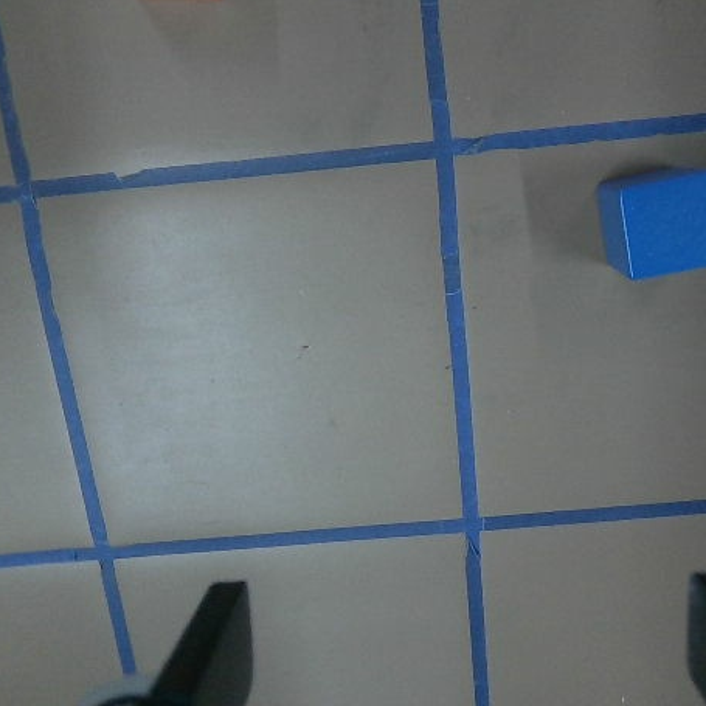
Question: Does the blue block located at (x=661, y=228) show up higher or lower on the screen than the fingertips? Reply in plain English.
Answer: The blue block located at (x=661, y=228) is higher in the image.

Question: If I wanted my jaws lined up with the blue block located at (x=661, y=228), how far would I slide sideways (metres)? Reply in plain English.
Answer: The lateral move that lines the hand up with the blue block located at (x=661, y=228) is 0.116 metres to the right.

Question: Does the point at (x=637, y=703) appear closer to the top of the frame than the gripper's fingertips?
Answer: No.

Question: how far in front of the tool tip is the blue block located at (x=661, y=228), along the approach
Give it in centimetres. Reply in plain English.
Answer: Moving straight along its axis, the tool tip reaches the level of the blue block located at (x=661, y=228) after 22.3 centimetres.

